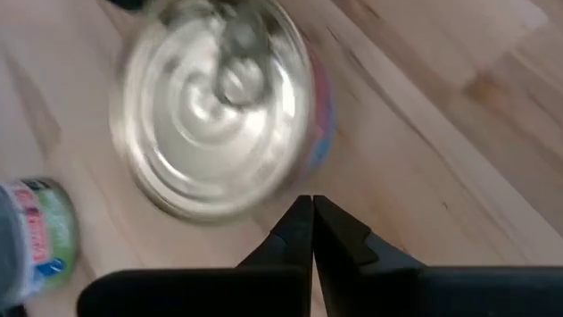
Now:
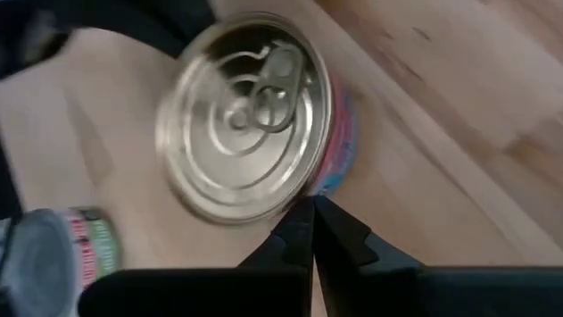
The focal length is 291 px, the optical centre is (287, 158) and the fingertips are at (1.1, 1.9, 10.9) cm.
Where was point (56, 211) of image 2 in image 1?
[0, 182]
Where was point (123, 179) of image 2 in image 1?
[73, 145]
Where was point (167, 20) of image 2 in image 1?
out of view
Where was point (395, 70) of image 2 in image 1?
[353, 10]
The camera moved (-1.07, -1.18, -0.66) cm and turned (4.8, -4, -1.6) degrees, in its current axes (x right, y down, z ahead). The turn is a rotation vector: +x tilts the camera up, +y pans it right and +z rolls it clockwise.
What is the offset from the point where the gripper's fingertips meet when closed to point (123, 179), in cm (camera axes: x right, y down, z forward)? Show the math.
In image 1: (73, 145)
Lens distortion: small
Corrected for the turn = (73, 145) rotated by (-4.8, 4, 1.6) degrees = (103, 164)
Shift in x = 103 - 123 = -20 px
Pixels from centre = 103 - 287 = -184 px
Depth = (focal length * move right - pixels from centre * move ahead) / shift = (291 * (-1.07) - (-184) * (-0.66)) / (-20) = (-311.37 - 121.44) / (-20) = -432.81 / (-20) = 21.6 cm
Right of the camera = (x - centre x) * depth / focal length = (123 - 287) * 21.6 / 291 = -12.2 cm
Down from the camera = (y - centre y) * depth / focal length = (179 - 158) * 21.6 / 291 = 1.6 cm
From the fingertips = (right, down, depth) - fingertips = (-12.2, 1.6, 21.6) - (1.1, 1.9, 10.9) = (-13.3, -0.3, 10.7) cm
Is that point where the fingertips would close? no
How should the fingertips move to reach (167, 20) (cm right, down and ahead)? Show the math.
In image 1: out of view, so can't triangulate
Estimated depth: about 13.8 cm
Right of the camera = (x - centre x) * depth / focal length = (167 - 287) * 13.8 / 291 = -5.7 cm
Down from the camera = (y - centre y) * depth / focal length = (20 - 158) * 13.8 / 291 = -6.5 cm
From the fingertips = (right, down, depth) - fingertips = (-5.7, -6.5, 13.8) - (1.1, 1.9, 10.9) = (-6.8, -8.4, 2.9) cm
Is that point where the fingertips would close? no
